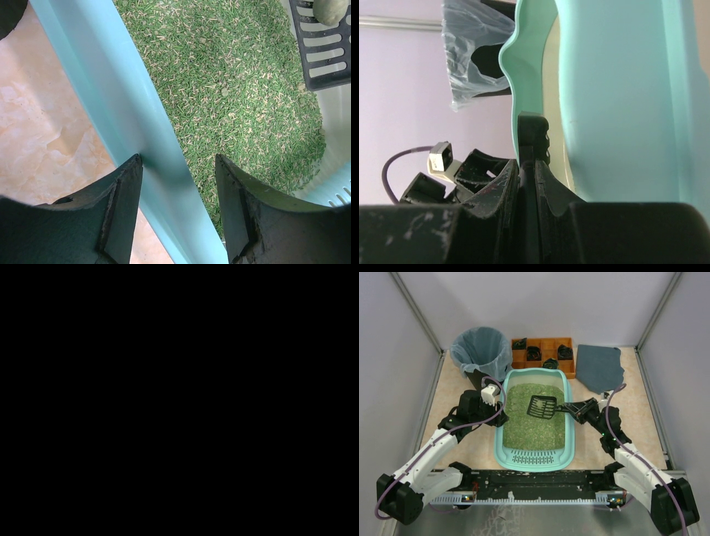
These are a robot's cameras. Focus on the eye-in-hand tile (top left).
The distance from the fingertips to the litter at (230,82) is 6.6 in.
